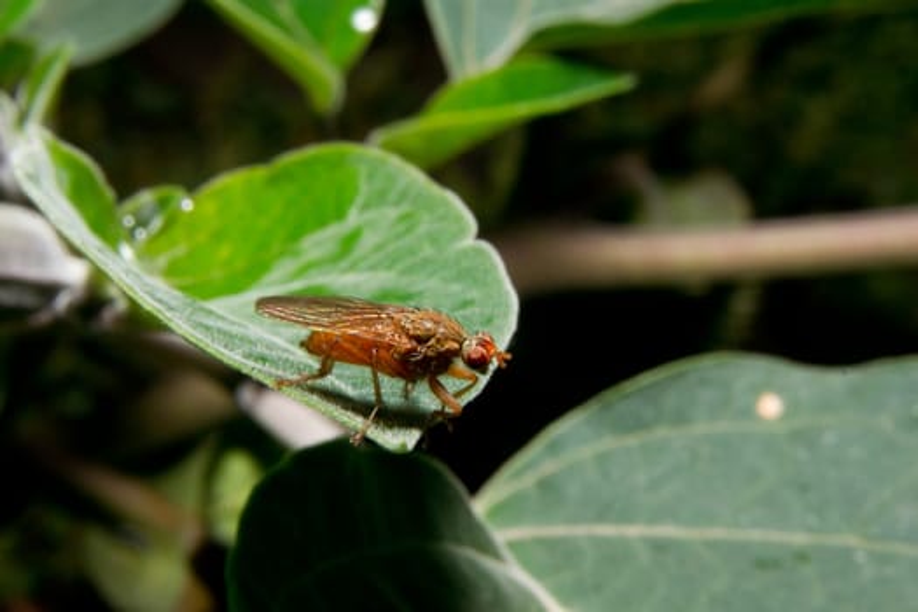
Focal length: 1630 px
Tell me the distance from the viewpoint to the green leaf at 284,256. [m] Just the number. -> 0.068
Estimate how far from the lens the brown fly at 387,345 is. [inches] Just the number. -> 2.6
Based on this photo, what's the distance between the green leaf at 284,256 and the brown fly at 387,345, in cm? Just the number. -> 0.6
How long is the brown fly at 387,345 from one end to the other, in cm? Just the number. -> 1.0
